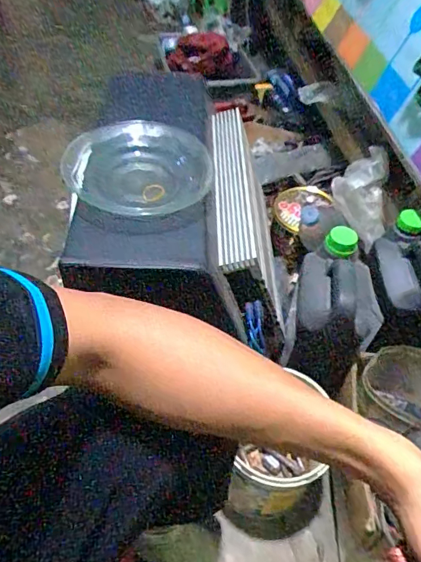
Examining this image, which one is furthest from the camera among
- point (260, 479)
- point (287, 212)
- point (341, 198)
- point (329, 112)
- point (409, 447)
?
point (329, 112)

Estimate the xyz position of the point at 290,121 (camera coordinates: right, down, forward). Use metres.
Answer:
(0.236, -0.469, 1.318)

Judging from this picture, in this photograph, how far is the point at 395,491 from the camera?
0.300 metres

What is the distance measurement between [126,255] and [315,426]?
43.3 centimetres

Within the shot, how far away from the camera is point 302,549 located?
2.356ft

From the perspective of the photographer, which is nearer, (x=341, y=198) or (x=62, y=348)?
(x=62, y=348)

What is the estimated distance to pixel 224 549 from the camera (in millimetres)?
687

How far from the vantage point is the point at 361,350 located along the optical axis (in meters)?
0.724

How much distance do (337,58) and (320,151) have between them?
233mm

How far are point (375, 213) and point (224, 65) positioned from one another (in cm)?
96.6

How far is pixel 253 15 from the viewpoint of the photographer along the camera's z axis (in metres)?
1.559

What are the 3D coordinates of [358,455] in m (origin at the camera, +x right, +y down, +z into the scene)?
(0.100, 0.119, 0.305)

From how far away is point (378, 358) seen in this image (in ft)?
2.417

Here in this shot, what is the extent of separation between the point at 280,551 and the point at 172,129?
0.688m

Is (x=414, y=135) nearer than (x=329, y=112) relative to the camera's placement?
Yes

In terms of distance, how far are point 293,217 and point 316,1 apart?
634mm

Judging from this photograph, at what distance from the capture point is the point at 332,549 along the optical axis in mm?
717

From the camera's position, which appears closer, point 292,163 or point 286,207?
point 286,207

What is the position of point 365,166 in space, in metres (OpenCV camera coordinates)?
(0.305, -0.226, 0.884)

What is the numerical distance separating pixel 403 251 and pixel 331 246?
0.162 meters

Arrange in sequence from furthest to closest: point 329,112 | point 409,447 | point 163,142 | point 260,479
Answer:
point 329,112, point 163,142, point 260,479, point 409,447

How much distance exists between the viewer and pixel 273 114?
143.5 cm

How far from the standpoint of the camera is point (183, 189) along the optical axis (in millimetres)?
637
